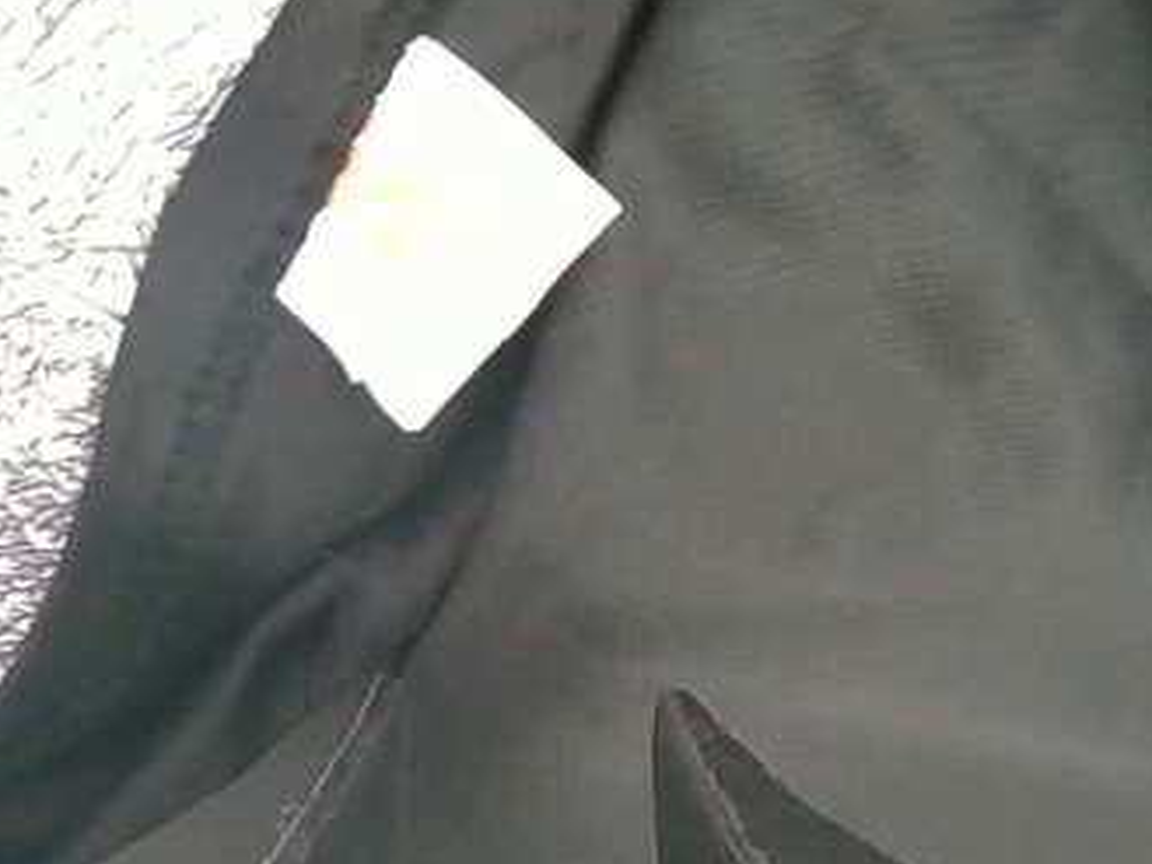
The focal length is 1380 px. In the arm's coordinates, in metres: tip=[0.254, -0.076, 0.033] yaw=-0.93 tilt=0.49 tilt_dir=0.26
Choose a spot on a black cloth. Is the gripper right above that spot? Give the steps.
Black cloth: at (1097, 390)
Where the gripper would land: (496, 658)
Offset right in the picture ~ 0.068 m
Offset up in the picture ~ 0.031 m
Picture right, in the arm's axes = (cos(yaw), sin(yaw)) = (cos(-0.93), sin(-0.93)) = (0.598, -0.802)
Picture up, in the arm's axes = (-sin(yaw), cos(yaw)) = (0.802, 0.598)
Move = offset right * picture right + offset up * picture up = 0.068 * (0.598, -0.802) + 0.031 * (0.802, 0.598) = (0.066, -0.036) m
Target = tip + move = (0.254, -0.076) + (0.066, -0.036) = (0.320, -0.112) m
Distance to move = sqrt(0.066**2 + (-0.036)**2) = 0.075 m
Lined up (within 0.02 m)? 0.075 >= 0.02, so no
